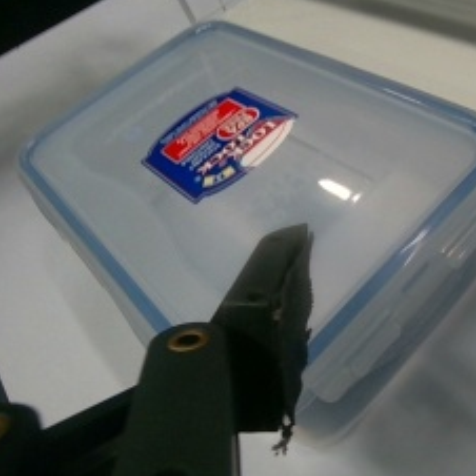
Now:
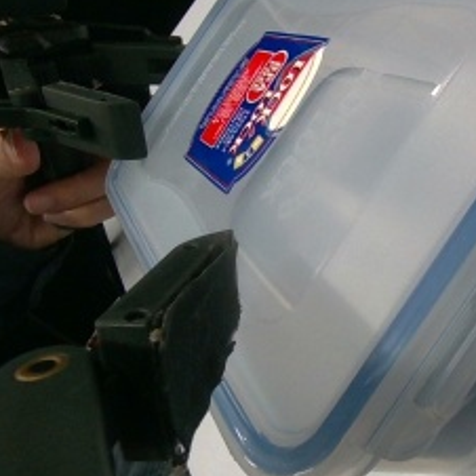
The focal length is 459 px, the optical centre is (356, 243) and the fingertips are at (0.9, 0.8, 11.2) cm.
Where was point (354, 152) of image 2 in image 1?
[317, 201]
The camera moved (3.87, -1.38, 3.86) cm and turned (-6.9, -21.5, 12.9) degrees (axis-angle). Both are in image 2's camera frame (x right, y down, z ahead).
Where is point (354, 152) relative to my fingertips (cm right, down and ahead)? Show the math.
Match in image 1: (317, 201)
Lens distortion: small
Corrected for the turn = (317, 201) rotated by (6.9, 21.5, -12.9) degrees = (477, 132)
Disparity in x = 477 - 354 = 123 px
Pixels from centre = 477 - 356 = 121 px
Depth = (focal length · move right - pixels from centre · move ahead) / disparity = (459 · 3.87 - 121 · 3.86) / 123 = (1776.33 - 467.06) / 123 = 1309.27 / 123 = 10.6 cm
Right of the camera = (x - centre x) · depth / focal length = (354 - 356) · 10.6 / 459 = 0.0 cm
Down from the camera = (y - centre y) · depth / focal length = (152 - 243) · 10.6 / 459 = -2.1 cm
From the fingertips = (right, down, depth) - fingertips = (0.0, -2.1, 10.6) - (0.9, 0.8, 11.2) = (-0.9, -2.9, -0.6) cm
Between the fingers? no
